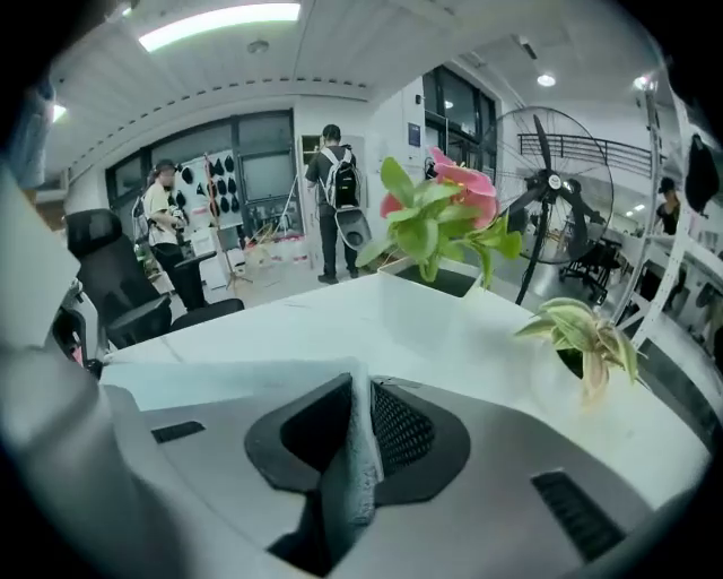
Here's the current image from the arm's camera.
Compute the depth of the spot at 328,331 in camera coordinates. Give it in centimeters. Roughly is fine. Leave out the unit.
17
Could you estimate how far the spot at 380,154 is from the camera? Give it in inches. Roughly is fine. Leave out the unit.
91
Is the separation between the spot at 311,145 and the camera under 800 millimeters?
No
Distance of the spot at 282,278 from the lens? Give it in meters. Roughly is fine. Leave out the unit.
2.18
